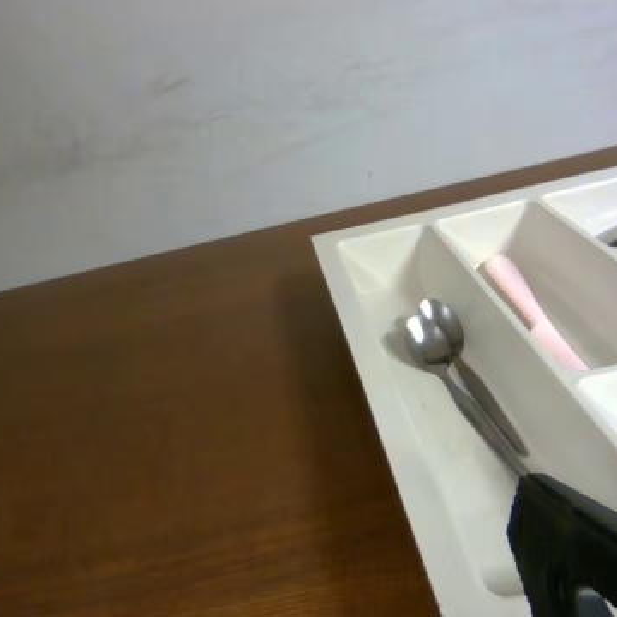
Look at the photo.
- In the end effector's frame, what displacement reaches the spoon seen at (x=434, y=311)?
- 122 mm right, then 93 mm down, then 266 mm forward
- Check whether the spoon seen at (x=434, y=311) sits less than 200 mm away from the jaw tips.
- nope
